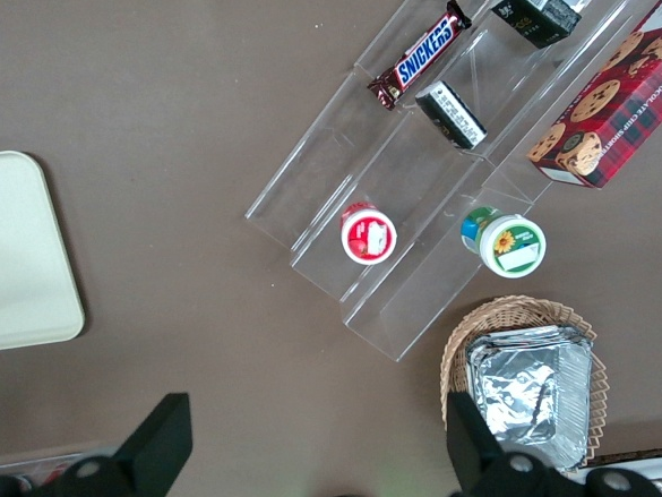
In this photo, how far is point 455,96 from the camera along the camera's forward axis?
1.332 feet

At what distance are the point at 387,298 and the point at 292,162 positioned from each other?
0.733 feet

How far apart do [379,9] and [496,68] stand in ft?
0.529

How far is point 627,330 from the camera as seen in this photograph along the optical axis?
0.652 metres

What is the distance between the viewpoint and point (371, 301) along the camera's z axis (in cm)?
62.1

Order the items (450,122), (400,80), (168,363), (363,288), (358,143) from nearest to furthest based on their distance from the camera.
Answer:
1. (450,122)
2. (400,80)
3. (363,288)
4. (358,143)
5. (168,363)

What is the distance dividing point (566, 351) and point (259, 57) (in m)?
0.554

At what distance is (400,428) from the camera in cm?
67.9

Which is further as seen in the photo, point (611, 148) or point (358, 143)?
point (358, 143)

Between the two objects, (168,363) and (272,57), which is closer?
(272,57)

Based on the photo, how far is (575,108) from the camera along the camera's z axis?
398mm

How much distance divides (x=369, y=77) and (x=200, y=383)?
0.481 metres

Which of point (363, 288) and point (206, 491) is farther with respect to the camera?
point (206, 491)

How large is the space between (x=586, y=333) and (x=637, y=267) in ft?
0.444

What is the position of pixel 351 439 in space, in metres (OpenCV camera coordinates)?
(0.031, 0.288, 0.683)

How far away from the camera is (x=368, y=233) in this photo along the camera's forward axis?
0.398 m

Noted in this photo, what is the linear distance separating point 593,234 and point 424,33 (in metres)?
0.359

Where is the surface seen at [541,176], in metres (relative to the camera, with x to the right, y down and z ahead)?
(0.214, -0.074, 0.448)

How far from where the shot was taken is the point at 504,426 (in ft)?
2.021

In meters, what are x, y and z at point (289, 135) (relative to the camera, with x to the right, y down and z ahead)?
(-0.053, -0.145, 0.574)

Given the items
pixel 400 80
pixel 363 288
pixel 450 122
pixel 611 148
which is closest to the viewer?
pixel 611 148

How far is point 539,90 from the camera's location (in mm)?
525

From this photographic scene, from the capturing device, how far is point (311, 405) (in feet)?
2.193
